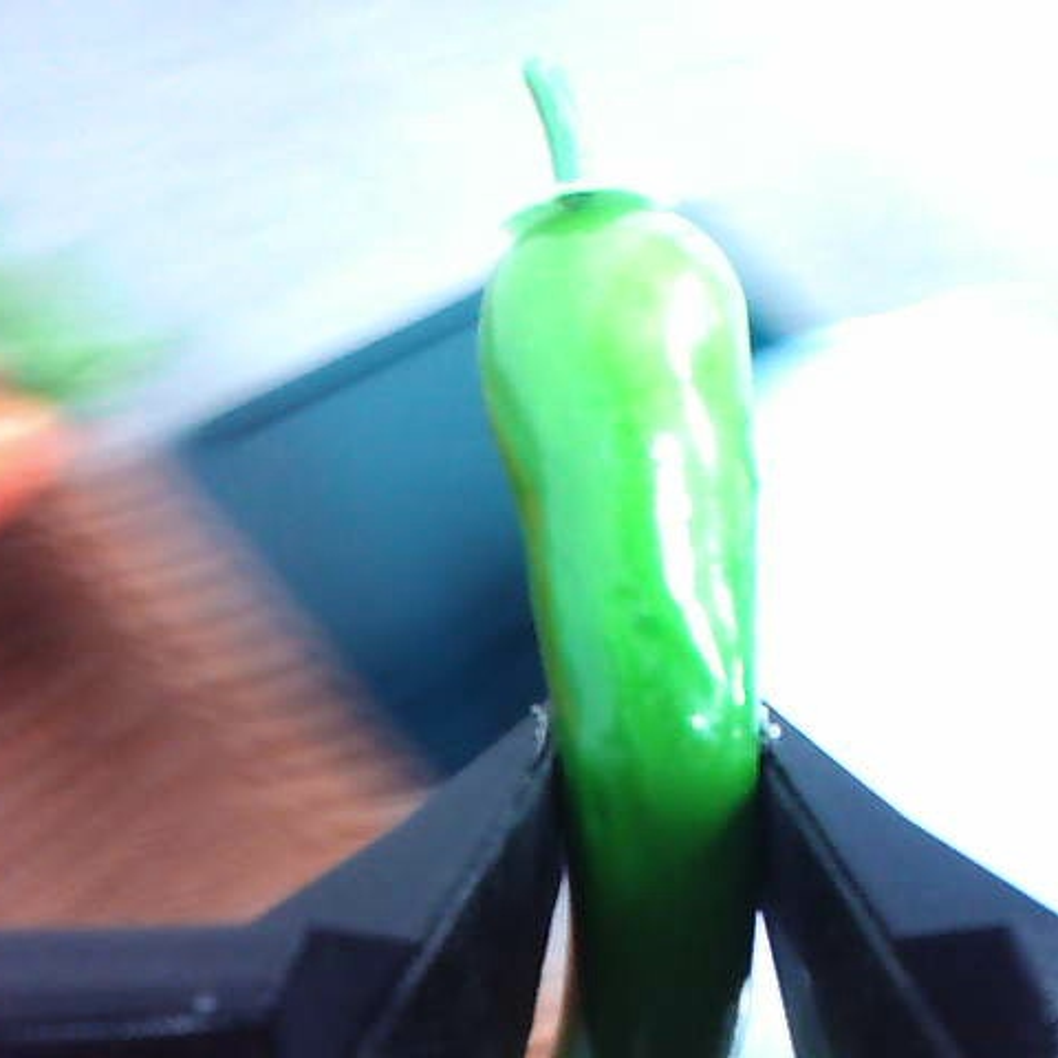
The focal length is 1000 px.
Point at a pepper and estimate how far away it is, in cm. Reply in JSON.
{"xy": [618, 351], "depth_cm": 10.8}
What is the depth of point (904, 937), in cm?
8.3
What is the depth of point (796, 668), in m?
0.387
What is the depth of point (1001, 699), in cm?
40.6
